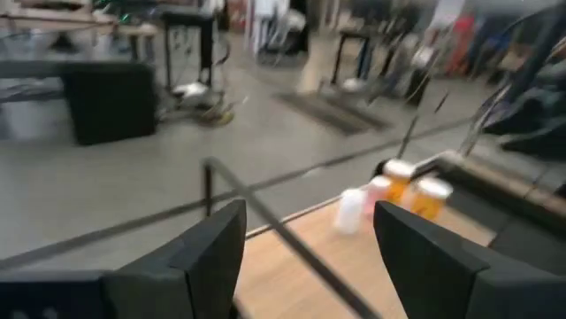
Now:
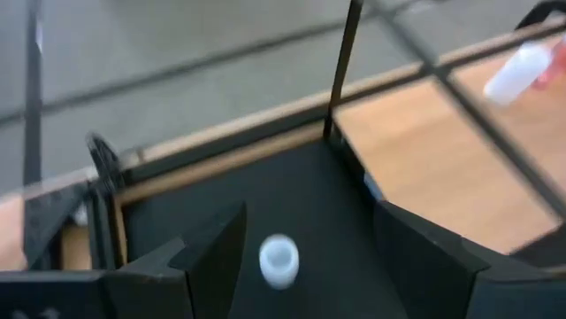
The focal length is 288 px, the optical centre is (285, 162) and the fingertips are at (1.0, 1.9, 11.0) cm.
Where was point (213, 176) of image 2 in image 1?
out of view
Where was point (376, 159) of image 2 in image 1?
[254, 292]
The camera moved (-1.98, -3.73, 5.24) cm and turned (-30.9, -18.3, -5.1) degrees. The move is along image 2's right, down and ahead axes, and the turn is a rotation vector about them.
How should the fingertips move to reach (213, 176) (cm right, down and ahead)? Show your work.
Match in image 1: out of view, so can't triangulate
Depth by eye ≈ 32.4 cm
Right of the camera = (x - centre x) · depth / focal length = (213 - 285) · 32.4 / 288 = -8.1 cm
Down from the camera = (y - centre y) · depth / focal length = (176 - 162) · 32.4 / 288 = 1.6 cm
From the fingertips = (right, down, depth) - fingertips = (-8.1, 1.6, 32.4) - (1.0, 1.9, 11.0) = (-9.1, -0.3, 21.4) cm
Would the fingertips close on that exact spot? no
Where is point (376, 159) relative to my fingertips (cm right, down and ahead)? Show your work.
Match in image 1: (254, 292)
Lens distortion: small
With the camera's turn undone = (254, 292) rotated by (30.9, 18.3, 5.1) degrees = (344, 129)
Shift in x = 344 - 376 = -32 px
Pixels from centre = 344 - 285 = 59 px
Depth = (focal length · move right - pixels from centre · move ahead) / shift = (288 · (-1.98) - 59 · 5.24) / (-32) = (-570.24 - 309.16) / (-32) = -879.4 / (-32) = 27.5 cm
Right of the camera = (x - centre x) · depth / focal length = (376 - 285) · 27.5 / 288 = 8.7 cm
Down from the camera = (y - centre y) · depth / focal length = (159 - 162) · 27.5 / 288 = -0.3 cm
From the fingertips = (right, down, depth) - fingertips = (8.7, -0.3, 27.5) - (1.0, 1.9, 11.0) = (7.7, -2.2, 16.5) cm
Would the fingertips close on that exact spot? no
